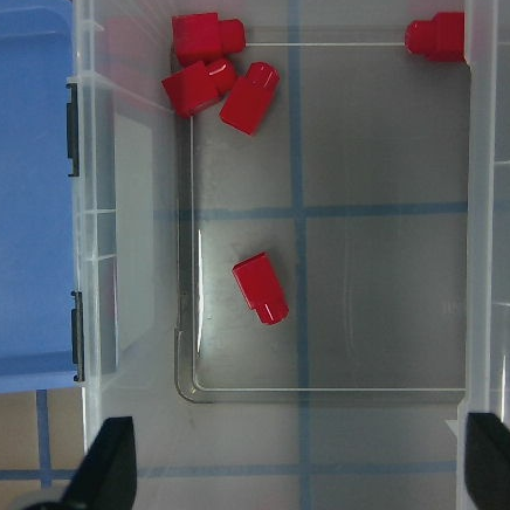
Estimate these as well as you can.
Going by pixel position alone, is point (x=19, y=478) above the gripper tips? No.
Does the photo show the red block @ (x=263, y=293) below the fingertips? No.
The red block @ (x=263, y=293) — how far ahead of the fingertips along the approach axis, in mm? 281 mm.
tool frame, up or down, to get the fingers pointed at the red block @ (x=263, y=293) Down.
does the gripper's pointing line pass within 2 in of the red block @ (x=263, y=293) Yes.
